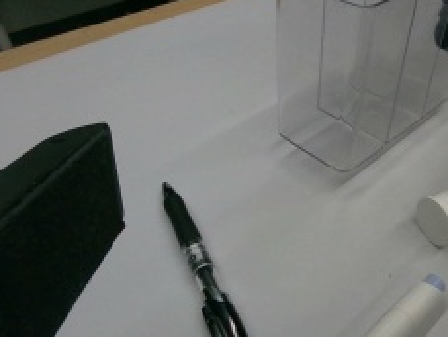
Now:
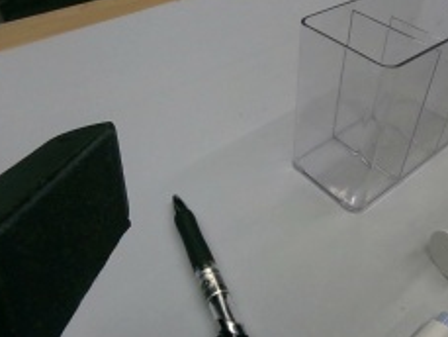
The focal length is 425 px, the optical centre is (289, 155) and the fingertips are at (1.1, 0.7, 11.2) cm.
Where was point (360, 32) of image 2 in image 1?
out of view
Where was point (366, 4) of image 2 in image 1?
out of view
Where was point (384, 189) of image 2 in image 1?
[371, 153]
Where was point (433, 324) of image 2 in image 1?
[420, 285]
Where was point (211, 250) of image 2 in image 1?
[198, 229]
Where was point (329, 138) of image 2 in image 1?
[313, 108]
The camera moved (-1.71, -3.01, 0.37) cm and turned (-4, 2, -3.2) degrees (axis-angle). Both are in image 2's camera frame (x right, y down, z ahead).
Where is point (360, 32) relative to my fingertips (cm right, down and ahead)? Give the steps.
Same point in image 1: out of view, so can't triangulate
Depth by eye ≈ 24.9 cm
Right of the camera = (x − centre x) × depth / focal length = (360 − 289) × 24.9 / 425 = 4.2 cm
Down from the camera = (y − centre y) × depth / focal length = (32 − 155) × 24.9 / 425 = -7.2 cm
From the fingertips = (right, down, depth) − fingertips = (4.2, -7.2, 24.9) − (1.1, 0.7, 11.2) = (3.1, -7.9, 13.7) cm
Would closing now pinch that exact spot? no
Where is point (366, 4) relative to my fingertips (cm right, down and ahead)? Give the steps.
Same point in image 1: out of view, so can't triangulate
Depth by eye ≈ 25.0 cm
Right of the camera = (x − centre x) × depth / focal length = (366 − 289) × 25.0 / 425 = 4.5 cm
Down from the camera = (y − centre y) × depth / focal length = (4 − 155) × 25.0 / 425 = -8.9 cm
From the fingertips = (right, down, depth) − fingertips = (4.5, -8.9, 25.0) − (1.1, 0.7, 11.2) = (3.4, -9.6, 13.8) cm
Would closing now pinch that exact spot? no
